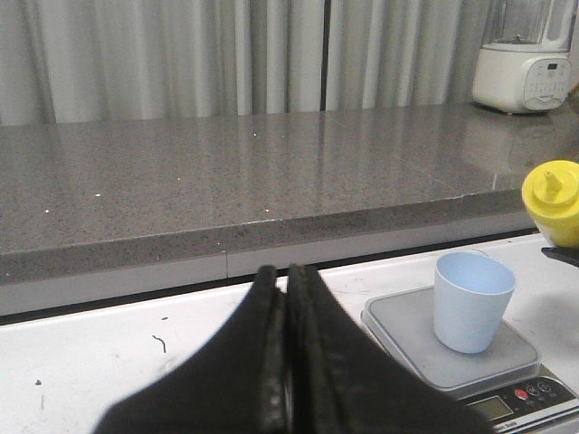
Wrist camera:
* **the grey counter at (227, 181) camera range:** 738 millimeters
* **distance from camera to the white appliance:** 1149 millimeters
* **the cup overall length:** 103 millimeters
